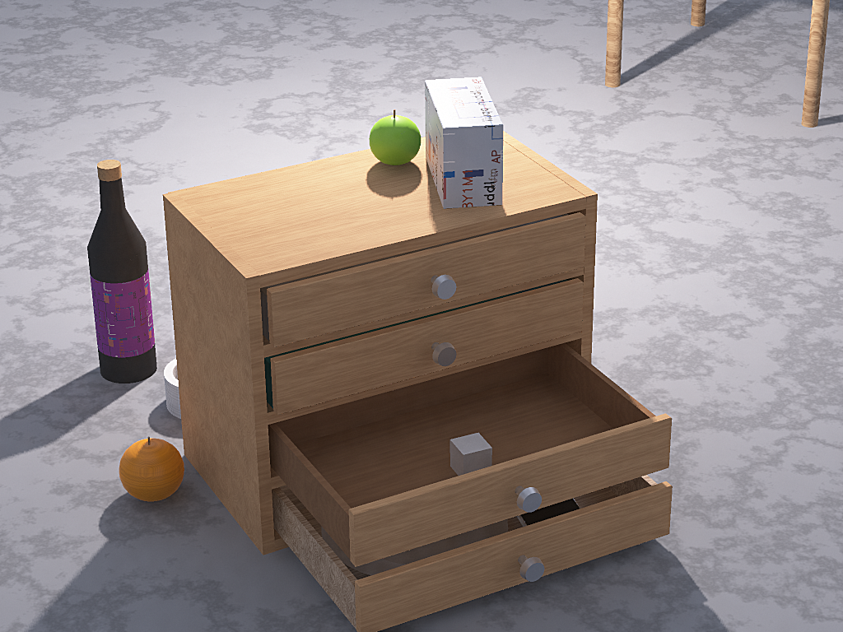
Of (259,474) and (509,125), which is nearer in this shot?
(259,474)

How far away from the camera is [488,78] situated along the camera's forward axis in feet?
11.377

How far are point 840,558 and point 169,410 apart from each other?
34.27 inches

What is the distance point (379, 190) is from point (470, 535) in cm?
41.1

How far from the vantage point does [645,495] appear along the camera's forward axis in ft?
6.890

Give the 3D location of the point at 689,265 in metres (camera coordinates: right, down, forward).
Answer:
(0.398, -0.075, 2.784)

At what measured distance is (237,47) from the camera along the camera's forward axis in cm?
362.9

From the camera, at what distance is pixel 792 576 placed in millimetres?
2100

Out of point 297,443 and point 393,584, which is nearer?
point 393,584

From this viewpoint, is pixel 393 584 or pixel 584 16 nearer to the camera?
pixel 393 584

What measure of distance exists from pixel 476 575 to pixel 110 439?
0.582 metres

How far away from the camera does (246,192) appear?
217.0cm

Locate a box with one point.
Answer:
(463, 142)

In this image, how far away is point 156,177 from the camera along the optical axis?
121.54 inches

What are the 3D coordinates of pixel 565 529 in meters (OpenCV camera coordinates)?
(0.159, 0.235, 2.063)

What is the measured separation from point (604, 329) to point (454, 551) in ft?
2.248

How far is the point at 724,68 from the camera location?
3.500m

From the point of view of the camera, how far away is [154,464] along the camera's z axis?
7.236 feet
